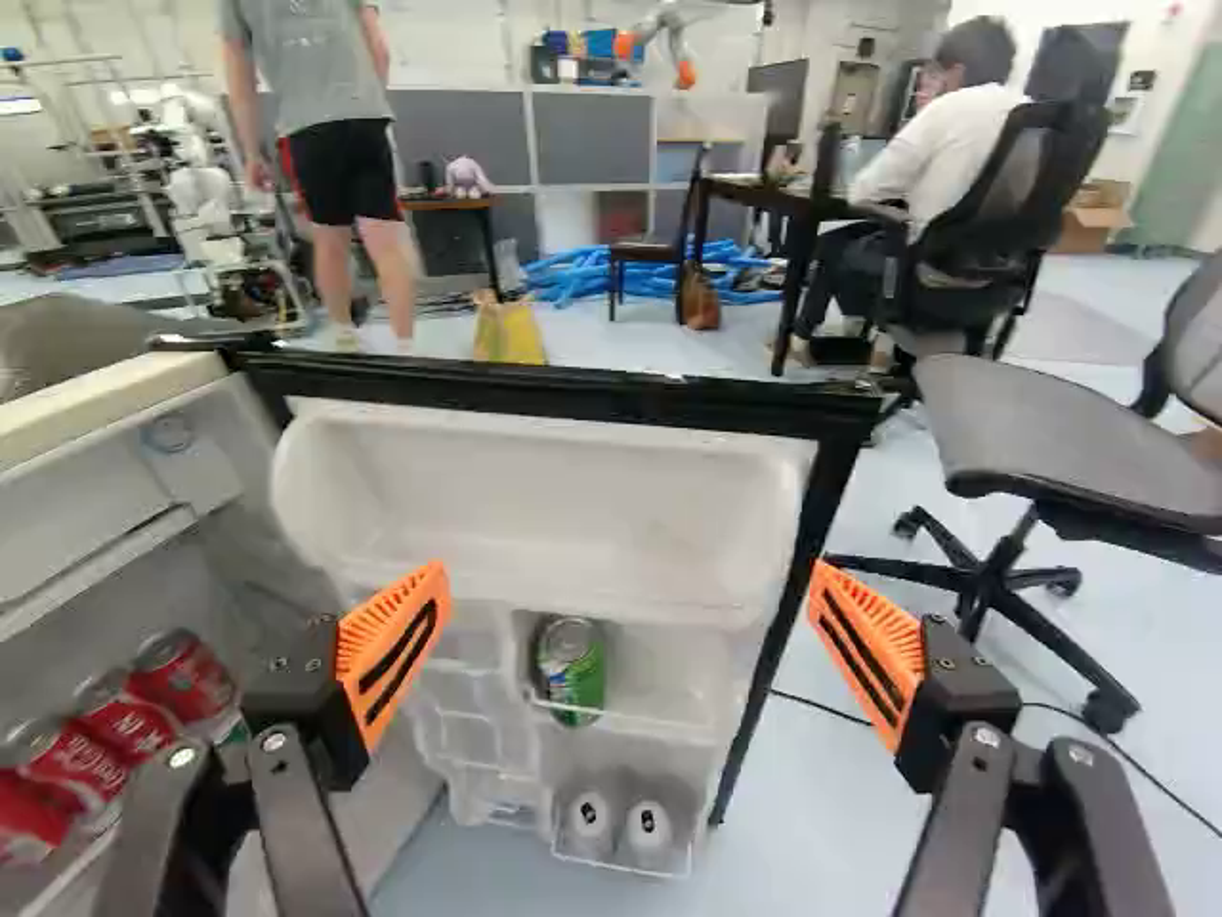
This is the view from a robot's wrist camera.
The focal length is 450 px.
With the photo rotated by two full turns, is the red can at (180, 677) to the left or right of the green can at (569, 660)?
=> Left.
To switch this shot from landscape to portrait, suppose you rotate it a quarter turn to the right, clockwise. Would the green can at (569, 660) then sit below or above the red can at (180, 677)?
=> Below.
